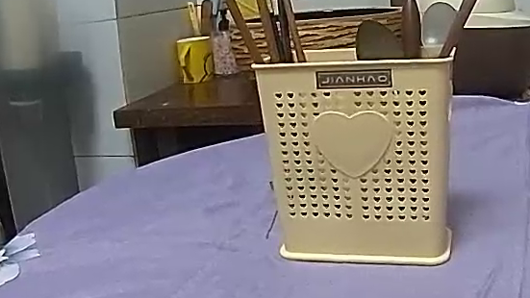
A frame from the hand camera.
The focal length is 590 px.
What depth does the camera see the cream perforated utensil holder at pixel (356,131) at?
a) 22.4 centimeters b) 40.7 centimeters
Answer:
b
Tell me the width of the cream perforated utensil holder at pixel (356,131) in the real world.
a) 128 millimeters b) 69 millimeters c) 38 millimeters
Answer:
a
